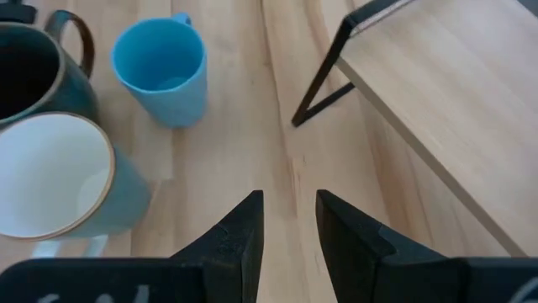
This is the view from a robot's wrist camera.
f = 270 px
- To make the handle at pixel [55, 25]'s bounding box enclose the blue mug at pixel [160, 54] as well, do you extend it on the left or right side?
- Right.
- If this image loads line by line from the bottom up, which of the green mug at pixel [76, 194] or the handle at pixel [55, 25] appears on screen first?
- The green mug.
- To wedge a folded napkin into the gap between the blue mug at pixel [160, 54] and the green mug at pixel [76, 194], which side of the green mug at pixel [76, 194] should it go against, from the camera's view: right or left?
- Right.
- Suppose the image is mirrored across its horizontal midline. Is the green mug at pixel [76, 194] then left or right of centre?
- Left.
